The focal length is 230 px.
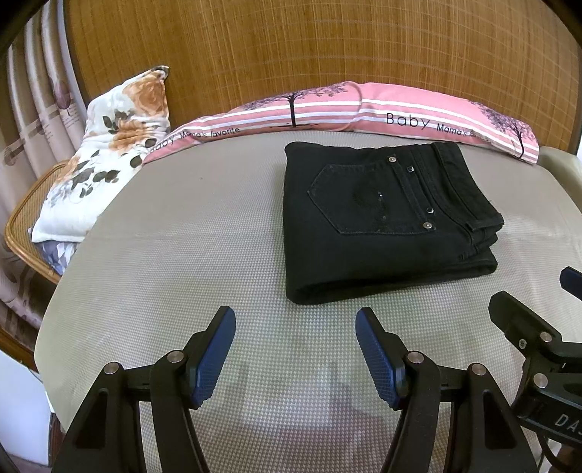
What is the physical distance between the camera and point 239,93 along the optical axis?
58.0cm

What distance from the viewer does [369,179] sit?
0.267m

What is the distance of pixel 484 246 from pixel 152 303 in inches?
14.96

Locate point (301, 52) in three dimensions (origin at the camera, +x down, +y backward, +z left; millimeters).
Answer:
(-486, -473, -25)

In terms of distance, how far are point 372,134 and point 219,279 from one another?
412 millimetres

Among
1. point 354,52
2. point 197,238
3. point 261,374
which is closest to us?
point 261,374

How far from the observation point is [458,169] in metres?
0.235

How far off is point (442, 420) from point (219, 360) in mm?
182

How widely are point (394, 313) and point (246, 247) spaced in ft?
0.572

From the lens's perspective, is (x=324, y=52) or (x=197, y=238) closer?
(x=197, y=238)

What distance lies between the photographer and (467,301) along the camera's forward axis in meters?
0.180

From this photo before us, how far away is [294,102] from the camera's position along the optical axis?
430 mm

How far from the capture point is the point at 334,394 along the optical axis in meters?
0.149

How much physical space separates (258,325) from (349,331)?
0.268 ft

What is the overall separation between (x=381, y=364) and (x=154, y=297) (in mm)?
251

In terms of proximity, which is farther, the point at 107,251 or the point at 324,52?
the point at 324,52

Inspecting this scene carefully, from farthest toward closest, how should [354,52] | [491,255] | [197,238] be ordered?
1. [354,52]
2. [197,238]
3. [491,255]

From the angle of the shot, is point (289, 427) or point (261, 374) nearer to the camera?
point (289, 427)

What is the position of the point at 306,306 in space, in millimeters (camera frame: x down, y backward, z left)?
(64, -206, -14)

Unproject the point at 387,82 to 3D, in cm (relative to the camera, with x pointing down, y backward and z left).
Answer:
(-41.8, -49.0, -25.6)

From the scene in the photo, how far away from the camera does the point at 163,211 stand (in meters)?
0.347

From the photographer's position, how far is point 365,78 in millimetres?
497

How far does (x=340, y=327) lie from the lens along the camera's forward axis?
188 millimetres
